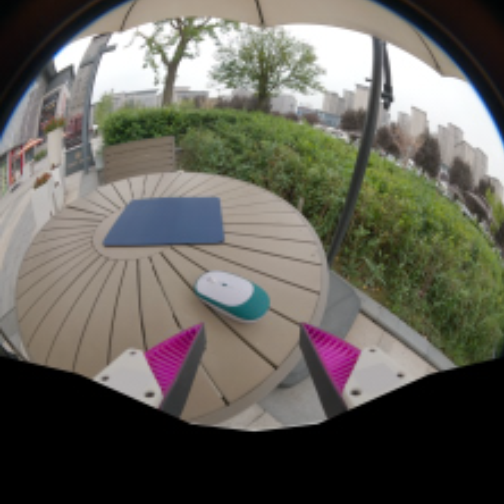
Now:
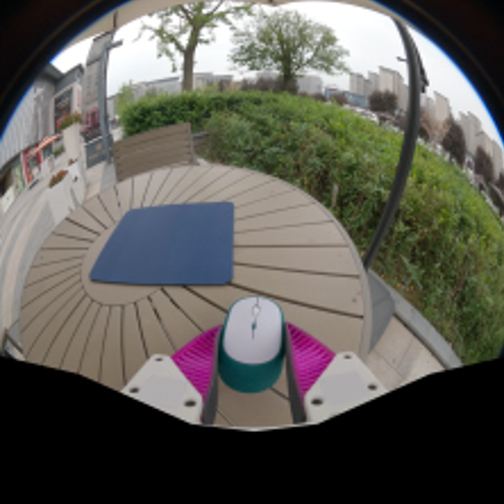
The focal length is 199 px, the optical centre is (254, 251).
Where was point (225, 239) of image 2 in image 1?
[216, 219]
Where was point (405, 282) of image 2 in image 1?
[370, 284]
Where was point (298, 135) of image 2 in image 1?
[268, 153]
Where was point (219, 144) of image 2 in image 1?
[192, 160]
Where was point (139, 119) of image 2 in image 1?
[120, 130]
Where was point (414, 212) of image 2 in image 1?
[375, 219]
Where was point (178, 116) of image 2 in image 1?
[156, 131]
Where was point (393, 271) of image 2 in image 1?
[358, 274]
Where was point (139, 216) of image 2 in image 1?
[143, 204]
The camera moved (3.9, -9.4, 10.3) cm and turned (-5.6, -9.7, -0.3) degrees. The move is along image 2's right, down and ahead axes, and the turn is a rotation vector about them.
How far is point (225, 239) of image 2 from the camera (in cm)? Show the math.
Match in image 1: (216, 219)
Lens distortion: small
With the camera's turn undone = (216, 219) rotated by (5.6, 9.7, 0.3) degrees = (250, 199)
Shift in y = 199 − 239 = -40 px
Pixels from centre = 199 − 251 = -52 px
Depth = (focal length × move down − pixels from centre × move ahead) / shift = (199 × (-9.4) − (-52) × 10.3) / (-40) = (-1870.6 − (-535.6)) / (-40) = -1335 / (-40) = 33.4 cm
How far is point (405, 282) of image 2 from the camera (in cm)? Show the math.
Match in image 1: (370, 284)
Lens distortion: too large to triangulate
Depth by eye ≈ 108.9 cm
